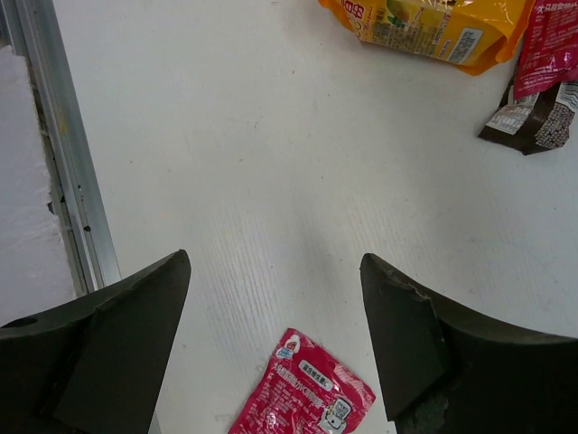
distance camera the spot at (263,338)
11.7 inches.

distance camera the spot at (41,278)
12.6 inches.

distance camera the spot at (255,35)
12.4 inches.

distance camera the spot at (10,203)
13.0 inches.

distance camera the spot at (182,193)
12.3 inches.

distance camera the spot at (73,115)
13.1 inches.

